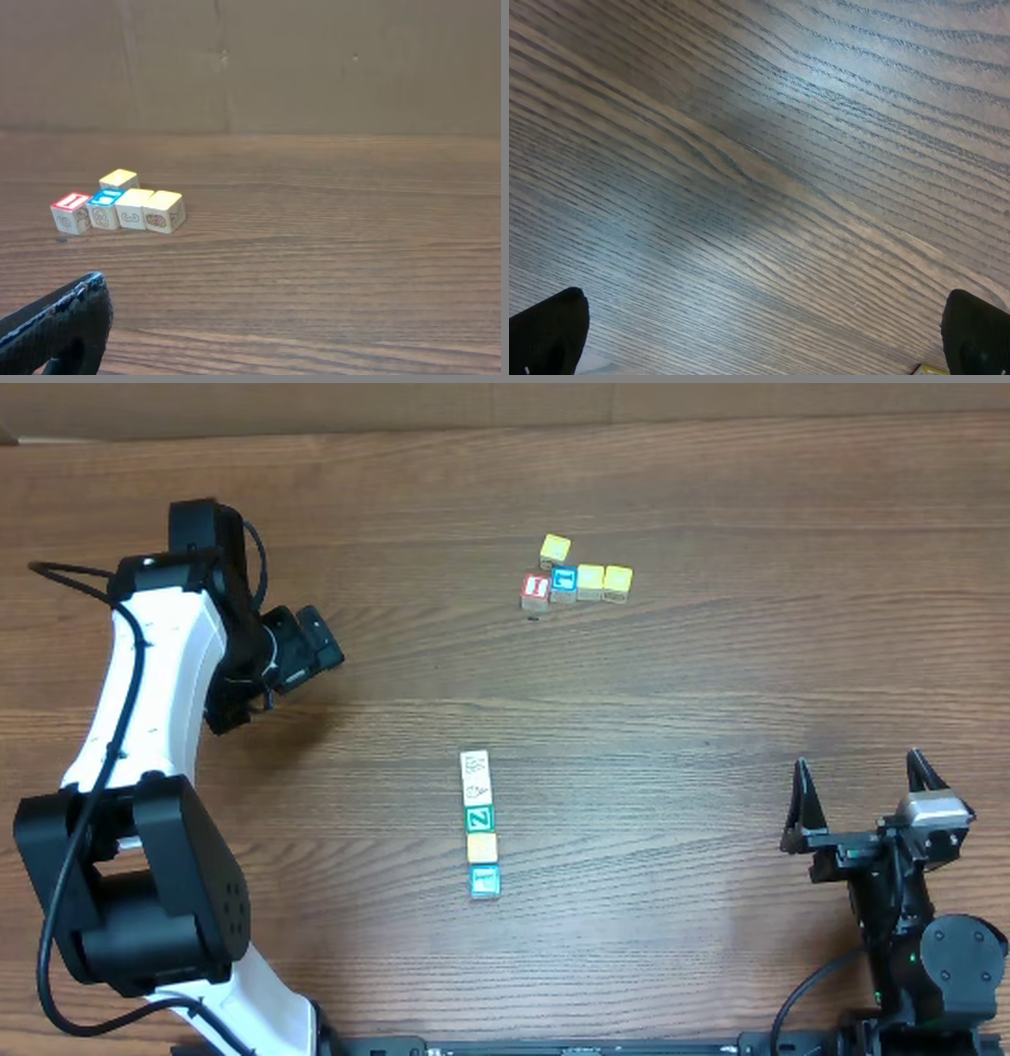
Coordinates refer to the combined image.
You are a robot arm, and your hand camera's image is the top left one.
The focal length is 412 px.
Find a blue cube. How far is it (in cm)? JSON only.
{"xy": [105, 210], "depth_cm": 41.7}
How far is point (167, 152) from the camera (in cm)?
59.2
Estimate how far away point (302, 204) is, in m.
0.46
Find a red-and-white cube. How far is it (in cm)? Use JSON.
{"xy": [71, 211], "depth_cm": 41.0}
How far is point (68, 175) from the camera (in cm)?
53.9
